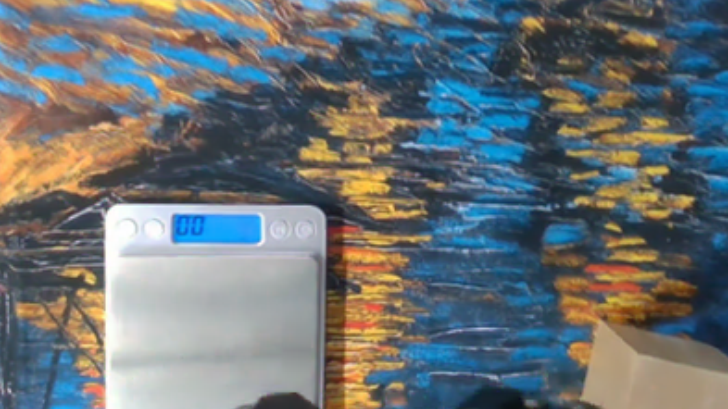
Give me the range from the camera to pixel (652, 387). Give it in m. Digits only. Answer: 0.369
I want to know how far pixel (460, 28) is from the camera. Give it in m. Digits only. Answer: 0.407
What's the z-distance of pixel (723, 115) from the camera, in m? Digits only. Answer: 0.412
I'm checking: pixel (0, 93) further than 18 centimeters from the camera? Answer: yep
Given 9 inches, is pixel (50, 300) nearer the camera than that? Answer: nope
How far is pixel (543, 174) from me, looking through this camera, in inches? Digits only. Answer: 16.3
